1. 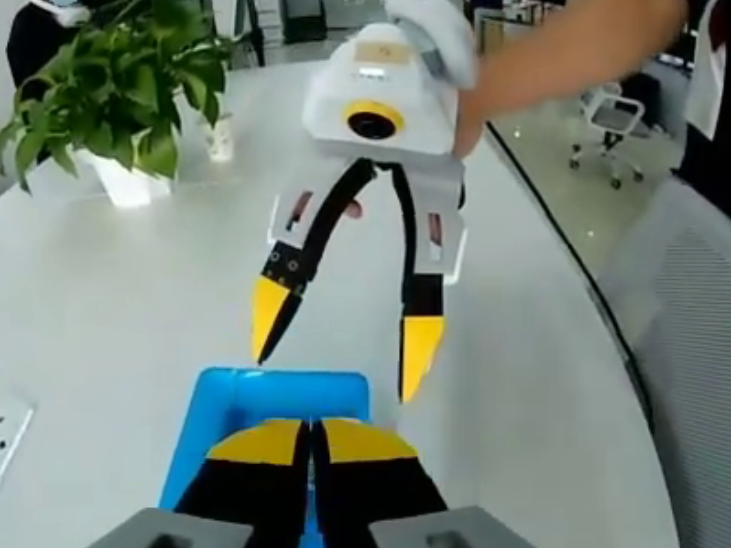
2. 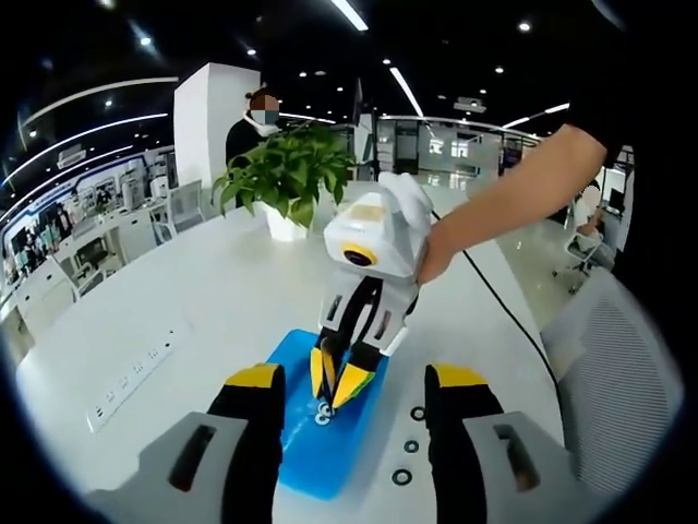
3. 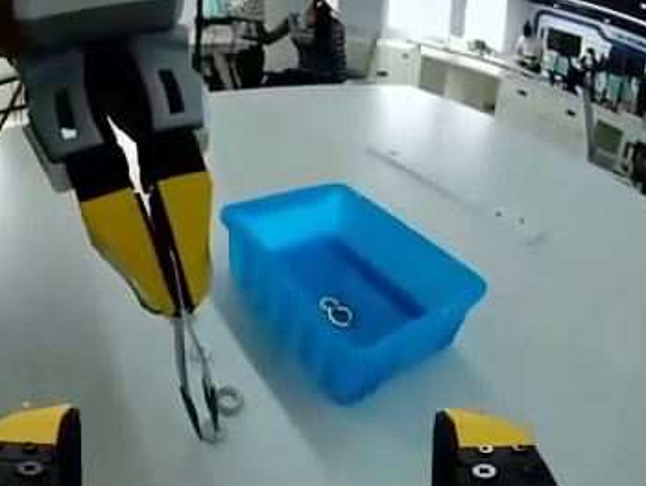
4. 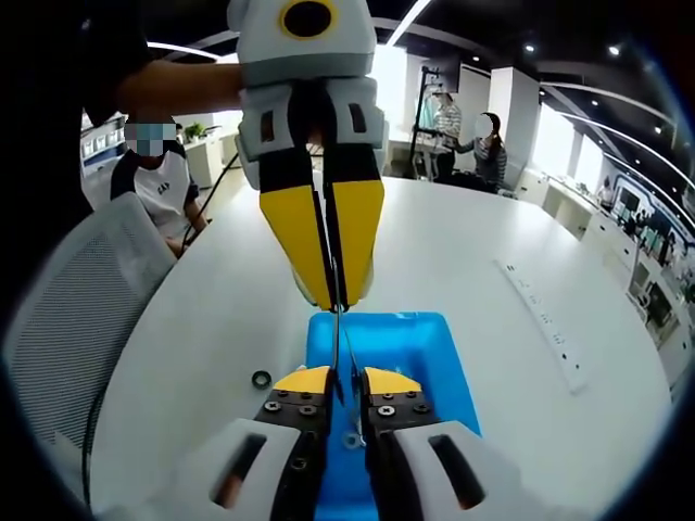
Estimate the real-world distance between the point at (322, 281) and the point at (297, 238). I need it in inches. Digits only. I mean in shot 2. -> 9.8
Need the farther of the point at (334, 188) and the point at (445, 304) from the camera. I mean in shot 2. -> point at (334, 188)
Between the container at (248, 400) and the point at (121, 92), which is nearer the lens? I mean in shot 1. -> container at (248, 400)
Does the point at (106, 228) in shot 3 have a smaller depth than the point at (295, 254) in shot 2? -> Yes.
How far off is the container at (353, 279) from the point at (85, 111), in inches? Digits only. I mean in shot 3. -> 9.4
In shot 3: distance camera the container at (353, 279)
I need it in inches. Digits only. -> 12.5
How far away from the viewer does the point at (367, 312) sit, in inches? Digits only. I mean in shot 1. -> 14.9
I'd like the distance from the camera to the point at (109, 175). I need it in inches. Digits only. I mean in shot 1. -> 20.1
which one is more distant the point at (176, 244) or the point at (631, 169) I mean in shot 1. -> point at (631, 169)
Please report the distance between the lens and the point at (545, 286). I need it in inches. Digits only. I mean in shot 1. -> 15.6
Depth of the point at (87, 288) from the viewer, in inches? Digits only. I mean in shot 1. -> 15.7
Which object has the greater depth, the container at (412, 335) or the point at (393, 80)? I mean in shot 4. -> point at (393, 80)
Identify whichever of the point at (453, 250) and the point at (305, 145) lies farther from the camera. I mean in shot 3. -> point at (305, 145)
